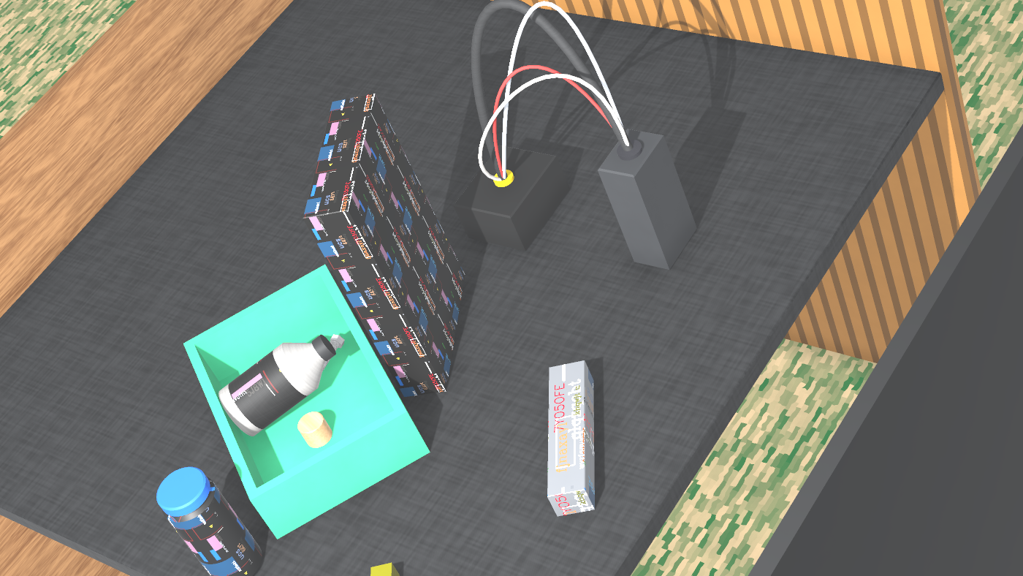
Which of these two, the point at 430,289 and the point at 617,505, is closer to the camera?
the point at 617,505

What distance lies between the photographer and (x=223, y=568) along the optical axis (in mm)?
2008

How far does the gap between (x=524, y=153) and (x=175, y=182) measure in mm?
588

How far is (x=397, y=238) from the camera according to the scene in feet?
6.766

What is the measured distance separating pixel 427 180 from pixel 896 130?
62.4 centimetres

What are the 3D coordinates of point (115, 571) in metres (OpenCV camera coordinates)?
(-0.611, 0.439, 2.799)

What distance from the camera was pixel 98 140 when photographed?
2.587m

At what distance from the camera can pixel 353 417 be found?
2.156 metres

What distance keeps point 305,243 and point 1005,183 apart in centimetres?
94.1

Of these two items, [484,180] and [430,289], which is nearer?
[430,289]

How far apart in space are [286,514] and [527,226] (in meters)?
0.477

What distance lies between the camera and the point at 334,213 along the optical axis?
1.938 m

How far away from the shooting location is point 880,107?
2.232 meters

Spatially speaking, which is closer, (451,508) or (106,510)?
(451,508)

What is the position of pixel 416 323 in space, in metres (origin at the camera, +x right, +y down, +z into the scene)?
(-0.109, 0.041, 2.078)

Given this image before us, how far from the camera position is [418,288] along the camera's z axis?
6.895 feet

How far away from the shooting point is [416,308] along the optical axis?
2087mm

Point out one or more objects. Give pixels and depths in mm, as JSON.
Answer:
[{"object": "bottle", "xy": [275, 384], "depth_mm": 2134}, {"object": "jar", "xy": [208, 524], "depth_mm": 1961}]
